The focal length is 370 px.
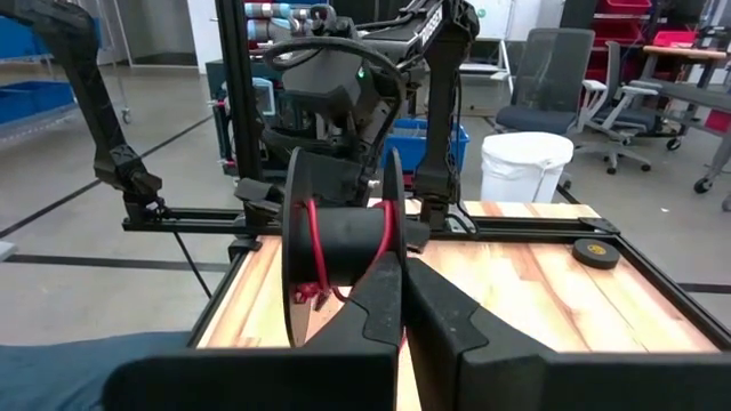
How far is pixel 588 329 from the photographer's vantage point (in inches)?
21.22

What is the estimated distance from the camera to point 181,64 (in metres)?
5.66

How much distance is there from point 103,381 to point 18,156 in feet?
12.36

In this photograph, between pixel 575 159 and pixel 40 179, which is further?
pixel 575 159

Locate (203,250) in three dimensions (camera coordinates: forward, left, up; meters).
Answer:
(2.014, 0.894, -0.236)

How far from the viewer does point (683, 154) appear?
138.75 inches

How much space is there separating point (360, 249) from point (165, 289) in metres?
1.90

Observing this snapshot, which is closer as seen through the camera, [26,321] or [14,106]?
[26,321]

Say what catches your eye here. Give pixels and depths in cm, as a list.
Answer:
- small round black reel (338, 248): 12.8 cm

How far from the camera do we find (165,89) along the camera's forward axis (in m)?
5.30

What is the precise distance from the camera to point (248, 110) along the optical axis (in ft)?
2.10

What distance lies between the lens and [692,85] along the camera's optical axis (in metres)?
3.05

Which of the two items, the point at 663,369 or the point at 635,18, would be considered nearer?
the point at 663,369

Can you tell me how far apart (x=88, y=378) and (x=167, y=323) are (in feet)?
3.56

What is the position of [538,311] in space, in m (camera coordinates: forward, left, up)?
(0.571, -0.266, -0.161)

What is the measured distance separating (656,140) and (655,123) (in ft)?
3.20

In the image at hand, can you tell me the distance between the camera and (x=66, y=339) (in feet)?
4.78

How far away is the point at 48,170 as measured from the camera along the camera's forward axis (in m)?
2.94
